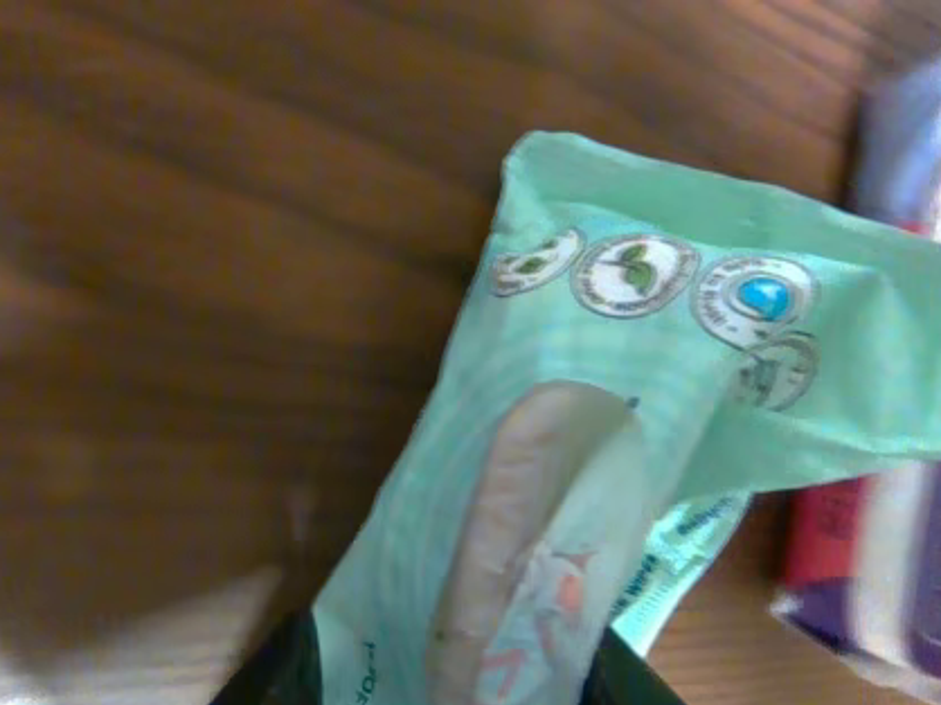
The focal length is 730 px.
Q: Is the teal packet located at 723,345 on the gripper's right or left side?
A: right
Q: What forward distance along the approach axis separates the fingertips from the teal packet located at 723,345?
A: 1.2 centimetres
